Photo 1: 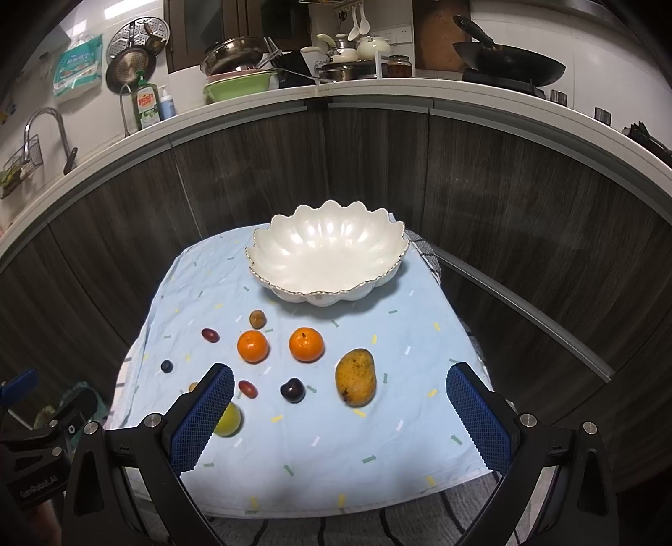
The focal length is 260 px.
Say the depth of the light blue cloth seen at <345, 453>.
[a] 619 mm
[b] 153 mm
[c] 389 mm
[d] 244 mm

d

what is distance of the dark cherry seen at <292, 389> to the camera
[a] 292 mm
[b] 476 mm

a

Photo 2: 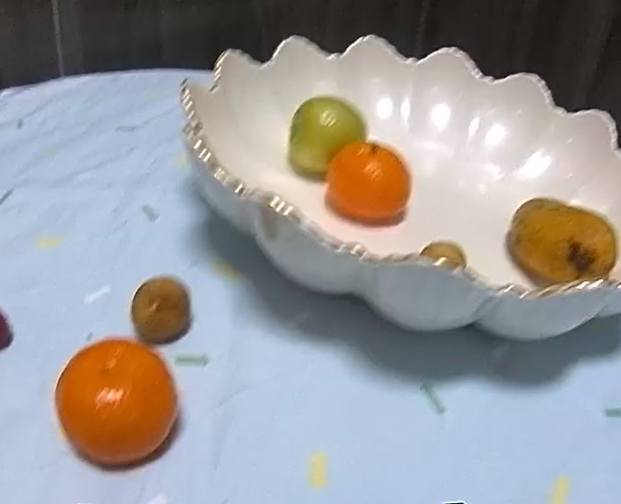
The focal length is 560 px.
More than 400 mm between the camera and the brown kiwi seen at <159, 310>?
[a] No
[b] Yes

a

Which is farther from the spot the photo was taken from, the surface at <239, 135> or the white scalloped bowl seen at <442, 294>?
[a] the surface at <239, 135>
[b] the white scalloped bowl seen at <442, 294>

a

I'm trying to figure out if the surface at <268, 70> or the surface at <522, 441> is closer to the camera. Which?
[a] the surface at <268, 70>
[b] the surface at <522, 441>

b

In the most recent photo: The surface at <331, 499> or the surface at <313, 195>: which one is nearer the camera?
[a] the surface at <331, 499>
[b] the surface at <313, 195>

a

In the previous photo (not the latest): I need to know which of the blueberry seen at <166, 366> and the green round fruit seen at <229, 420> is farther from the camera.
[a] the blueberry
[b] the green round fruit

a

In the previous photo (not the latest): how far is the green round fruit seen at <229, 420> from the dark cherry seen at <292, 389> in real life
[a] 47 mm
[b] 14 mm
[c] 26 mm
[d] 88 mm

d

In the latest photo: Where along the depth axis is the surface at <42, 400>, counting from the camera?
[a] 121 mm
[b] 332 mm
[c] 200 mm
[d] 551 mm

c

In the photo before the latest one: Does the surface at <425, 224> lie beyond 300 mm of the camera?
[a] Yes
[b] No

a

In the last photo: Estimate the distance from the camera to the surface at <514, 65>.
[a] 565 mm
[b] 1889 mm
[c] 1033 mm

a

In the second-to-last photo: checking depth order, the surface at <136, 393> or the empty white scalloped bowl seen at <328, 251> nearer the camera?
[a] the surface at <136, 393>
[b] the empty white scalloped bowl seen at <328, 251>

a

